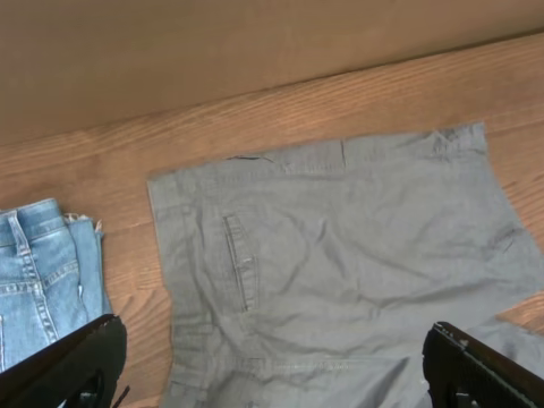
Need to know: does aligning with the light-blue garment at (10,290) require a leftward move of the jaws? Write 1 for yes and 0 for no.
1

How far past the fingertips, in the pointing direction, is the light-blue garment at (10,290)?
249 millimeters

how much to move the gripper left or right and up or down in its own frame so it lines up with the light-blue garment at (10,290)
left 296 millimeters, down 191 millimeters

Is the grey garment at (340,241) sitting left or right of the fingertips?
right

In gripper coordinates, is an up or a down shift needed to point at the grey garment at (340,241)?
down

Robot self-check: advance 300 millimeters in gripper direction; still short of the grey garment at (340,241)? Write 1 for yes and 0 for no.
1

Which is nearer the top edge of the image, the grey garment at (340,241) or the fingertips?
the grey garment at (340,241)

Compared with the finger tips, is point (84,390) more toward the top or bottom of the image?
bottom

